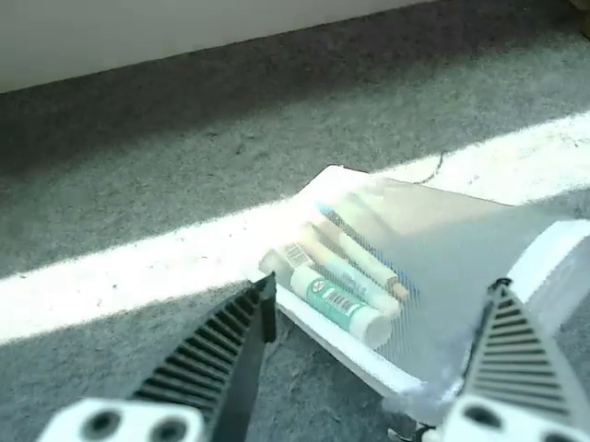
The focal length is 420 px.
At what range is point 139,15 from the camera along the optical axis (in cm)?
39.2

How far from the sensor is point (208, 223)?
354mm

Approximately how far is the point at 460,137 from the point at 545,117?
0.091 metres

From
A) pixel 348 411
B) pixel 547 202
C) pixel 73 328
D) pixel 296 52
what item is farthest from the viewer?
pixel 296 52

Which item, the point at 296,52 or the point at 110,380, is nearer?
the point at 110,380

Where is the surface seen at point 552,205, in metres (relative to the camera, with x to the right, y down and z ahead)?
(0.223, -0.013, 0.363)

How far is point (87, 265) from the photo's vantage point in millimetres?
336

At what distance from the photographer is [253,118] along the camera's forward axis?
40.5 cm

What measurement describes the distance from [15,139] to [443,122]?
40.7cm

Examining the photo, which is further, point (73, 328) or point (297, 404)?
point (73, 328)

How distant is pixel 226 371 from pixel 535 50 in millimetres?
500

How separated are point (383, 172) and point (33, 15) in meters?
0.335

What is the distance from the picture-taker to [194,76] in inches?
16.86

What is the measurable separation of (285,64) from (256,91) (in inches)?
1.85

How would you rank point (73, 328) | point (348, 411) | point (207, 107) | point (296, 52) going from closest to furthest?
point (348, 411), point (73, 328), point (207, 107), point (296, 52)

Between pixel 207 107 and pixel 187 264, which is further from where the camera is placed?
pixel 207 107

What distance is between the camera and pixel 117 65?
43.1 centimetres

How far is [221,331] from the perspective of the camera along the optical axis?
0.107 m

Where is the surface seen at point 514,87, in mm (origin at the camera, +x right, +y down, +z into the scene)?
(223, -135, 425)

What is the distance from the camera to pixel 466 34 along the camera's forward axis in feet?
1.510

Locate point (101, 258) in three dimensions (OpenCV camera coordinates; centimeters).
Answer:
(-15.7, 3.0, 33.9)

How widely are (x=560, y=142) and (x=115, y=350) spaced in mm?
426

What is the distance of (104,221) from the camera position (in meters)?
0.354
